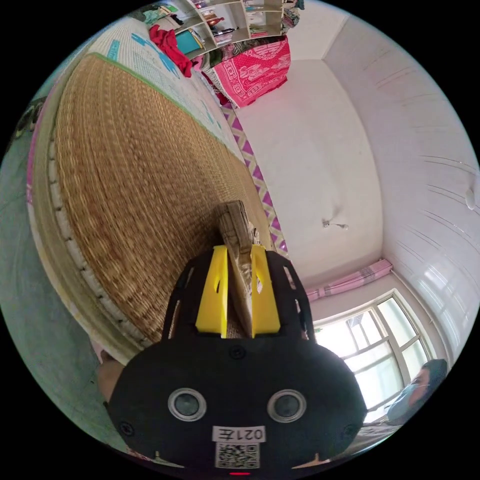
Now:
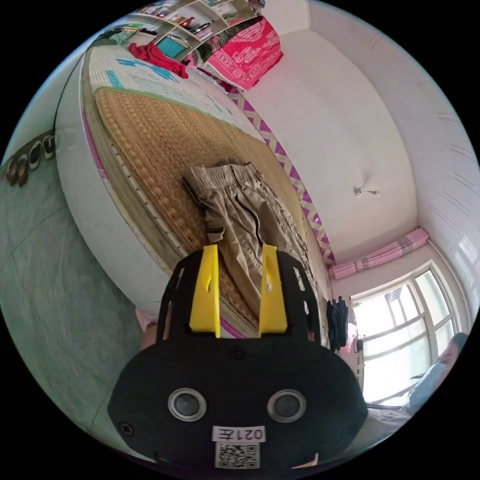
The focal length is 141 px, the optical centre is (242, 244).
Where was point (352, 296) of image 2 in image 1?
[313, 322]
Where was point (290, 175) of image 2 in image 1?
[263, 201]
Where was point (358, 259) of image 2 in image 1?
[320, 286]
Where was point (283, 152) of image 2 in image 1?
[261, 177]
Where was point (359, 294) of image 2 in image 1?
[320, 320]
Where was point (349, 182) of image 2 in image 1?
[319, 214]
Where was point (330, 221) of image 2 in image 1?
[296, 249]
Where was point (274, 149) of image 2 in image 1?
[252, 172]
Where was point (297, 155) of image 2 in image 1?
[274, 181]
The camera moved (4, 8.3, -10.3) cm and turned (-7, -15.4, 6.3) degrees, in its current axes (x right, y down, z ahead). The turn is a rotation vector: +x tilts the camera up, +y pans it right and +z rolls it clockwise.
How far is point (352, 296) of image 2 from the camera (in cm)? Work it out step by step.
In image 1: (313, 322)
Lens distortion: too large to triangulate
Depth by eye ≈ 243.9 cm
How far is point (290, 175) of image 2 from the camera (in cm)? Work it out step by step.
In image 1: (263, 201)
Lens distortion: too large to triangulate
Depth by eye ≈ 241.6 cm
